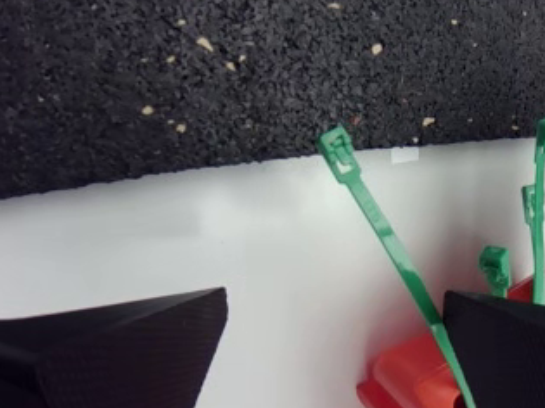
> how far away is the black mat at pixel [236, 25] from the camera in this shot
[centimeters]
roughly 12cm
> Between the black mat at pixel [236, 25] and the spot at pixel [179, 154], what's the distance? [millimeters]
roughly 48mm
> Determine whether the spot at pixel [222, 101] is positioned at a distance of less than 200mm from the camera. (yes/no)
yes
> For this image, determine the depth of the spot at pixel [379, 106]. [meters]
roughly 0.14m
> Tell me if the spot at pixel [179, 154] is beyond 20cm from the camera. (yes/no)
no
